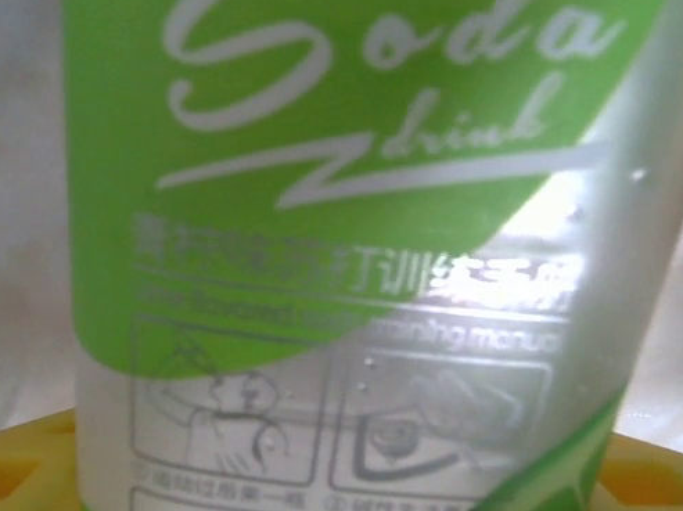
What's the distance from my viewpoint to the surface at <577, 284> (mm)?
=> 46 millimetres
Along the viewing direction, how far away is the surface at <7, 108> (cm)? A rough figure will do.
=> 9 centimetres
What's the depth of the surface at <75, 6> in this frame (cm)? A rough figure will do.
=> 4 centimetres
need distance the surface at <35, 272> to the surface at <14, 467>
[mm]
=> 42 millimetres
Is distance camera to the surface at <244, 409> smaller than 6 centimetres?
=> yes
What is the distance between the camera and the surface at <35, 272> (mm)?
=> 100 millimetres
